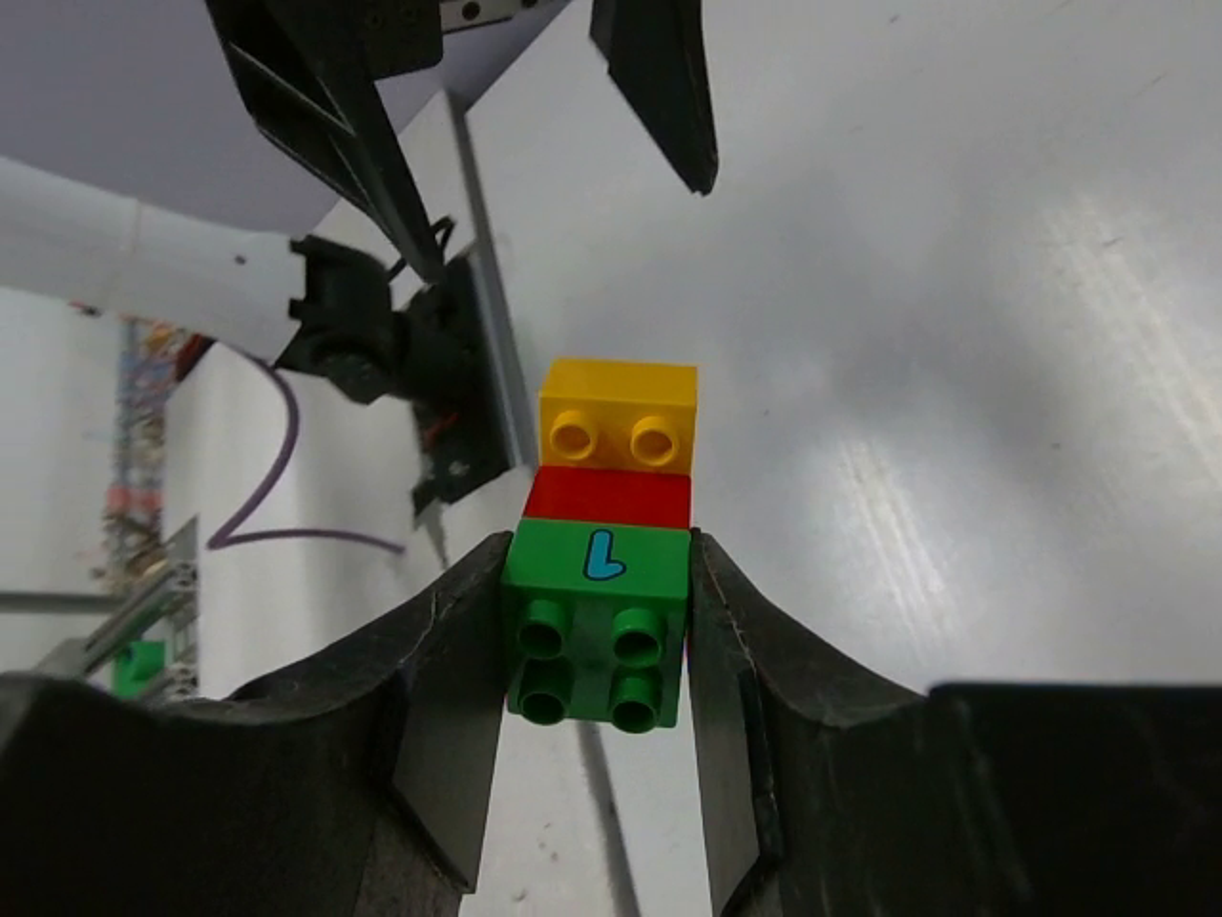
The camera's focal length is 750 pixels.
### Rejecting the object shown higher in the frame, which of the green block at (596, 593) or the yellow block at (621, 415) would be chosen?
The green block

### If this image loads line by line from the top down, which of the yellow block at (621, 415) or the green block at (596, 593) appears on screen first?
The yellow block

